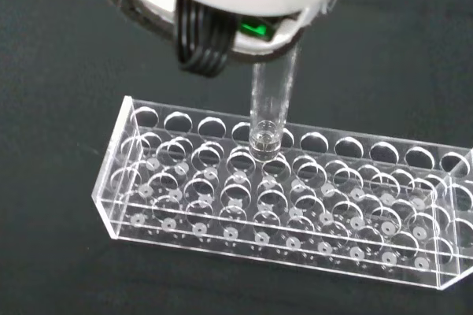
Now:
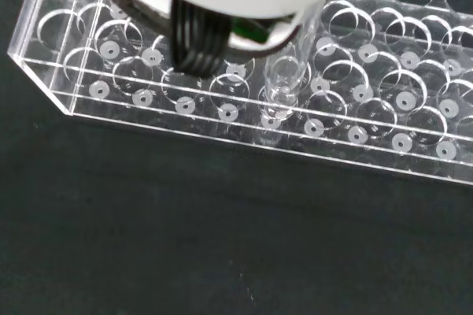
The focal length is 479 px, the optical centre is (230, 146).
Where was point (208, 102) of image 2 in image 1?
[217, 225]
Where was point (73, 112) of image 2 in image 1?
[118, 236]
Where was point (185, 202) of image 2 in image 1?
[200, 301]
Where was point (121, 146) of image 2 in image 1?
[153, 260]
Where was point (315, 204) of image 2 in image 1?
[296, 301]
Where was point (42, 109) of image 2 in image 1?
[95, 234]
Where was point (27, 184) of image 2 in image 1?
[84, 290]
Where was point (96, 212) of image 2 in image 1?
[134, 310]
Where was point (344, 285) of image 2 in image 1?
out of view
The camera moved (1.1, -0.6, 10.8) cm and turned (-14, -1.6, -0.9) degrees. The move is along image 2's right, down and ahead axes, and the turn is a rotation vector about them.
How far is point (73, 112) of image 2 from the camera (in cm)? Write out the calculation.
Same point in image 1: (118, 236)
Lens distortion: small
Corrected for the turn = (118, 236) rotated by (14, 1.6, 0.9) degrees = (133, 116)
Parallax in x = 133 - 73 = 60 px
Pixels from centre = 133 - 230 = -97 px
Depth = (focal length * move right - pixels from centre * move ahead) / parallax = (479 * 1.1 - (-97) * 10.8) / 60 = (526.9 - (-1047.6)) / 60 = 1574.5 / 60 = 26.2 cm
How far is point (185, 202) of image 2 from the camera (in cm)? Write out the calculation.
Same point in image 1: (200, 301)
Lens distortion: small
Corrected for the turn = (200, 301) rotated by (14, 1.6, 0.9) degrees = (213, 178)
Parallax in x = 213 - 185 = 28 px
Pixels from centre = 213 - 230 = -17 px
Depth = (focal length * move right - pixels from centre * move ahead) / parallax = (479 * 1.1 - (-17) * 10.8) / 28 = (526.9 - (-183.6)) / 28 = 710.5 / 28 = 25.4 cm
